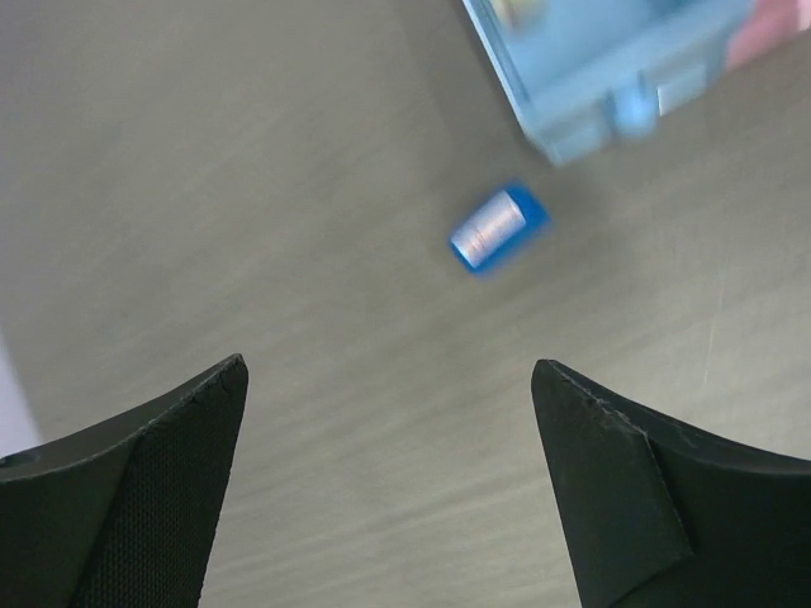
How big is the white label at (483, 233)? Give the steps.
True size ~ 2.9 cm
Endpoints: (460, 254), (516, 204)
Apparent size = sqrt((516 - 460)**2 + (254 - 204)**2) = 75 px
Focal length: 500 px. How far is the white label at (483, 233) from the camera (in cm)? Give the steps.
Distance = focal length * true size / apparent size = 500 * 2.9 / 75 = 19.3 cm
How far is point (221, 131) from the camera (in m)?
0.300
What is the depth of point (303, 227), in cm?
28.7
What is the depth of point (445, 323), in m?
0.262
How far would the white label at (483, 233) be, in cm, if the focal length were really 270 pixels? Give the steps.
Distance = focal length * true size / apparent size = 270 * 2.9 / 75 = 10.4 cm
